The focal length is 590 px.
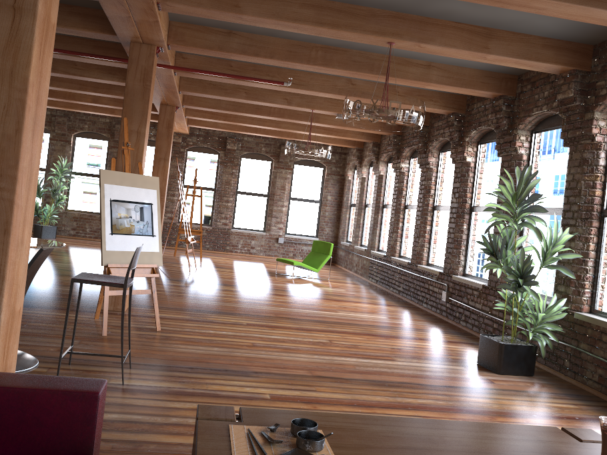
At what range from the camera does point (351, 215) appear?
16.0 m

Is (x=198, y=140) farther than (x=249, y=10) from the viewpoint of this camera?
Yes

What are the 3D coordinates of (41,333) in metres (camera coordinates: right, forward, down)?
(-2.38, 5.39, 0.96)

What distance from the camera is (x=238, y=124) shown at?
1286cm

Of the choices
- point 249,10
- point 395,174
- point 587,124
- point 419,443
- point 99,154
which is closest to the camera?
point 419,443

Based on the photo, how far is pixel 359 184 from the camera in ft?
48.8

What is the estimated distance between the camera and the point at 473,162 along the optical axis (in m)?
8.81

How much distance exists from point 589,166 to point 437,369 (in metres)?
2.56

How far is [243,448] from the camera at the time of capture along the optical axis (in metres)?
2.02

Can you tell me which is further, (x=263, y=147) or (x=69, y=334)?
(x=263, y=147)

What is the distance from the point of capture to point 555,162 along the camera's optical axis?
685 cm

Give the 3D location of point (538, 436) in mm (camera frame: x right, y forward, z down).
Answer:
(979, 2511, 869)

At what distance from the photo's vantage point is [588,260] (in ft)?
19.5

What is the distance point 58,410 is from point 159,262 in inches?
155

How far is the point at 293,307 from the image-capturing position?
8470 mm

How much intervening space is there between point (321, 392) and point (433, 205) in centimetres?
625

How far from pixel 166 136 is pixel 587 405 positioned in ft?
27.5

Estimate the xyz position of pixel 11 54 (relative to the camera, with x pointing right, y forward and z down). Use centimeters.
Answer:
(-119, 237, -70)

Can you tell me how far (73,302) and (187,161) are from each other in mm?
9434

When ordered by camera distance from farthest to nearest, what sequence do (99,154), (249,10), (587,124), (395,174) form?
(99,154)
(395,174)
(587,124)
(249,10)

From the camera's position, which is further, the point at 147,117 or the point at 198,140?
the point at 198,140

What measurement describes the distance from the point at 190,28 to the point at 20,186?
481cm

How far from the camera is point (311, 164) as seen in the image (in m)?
16.5
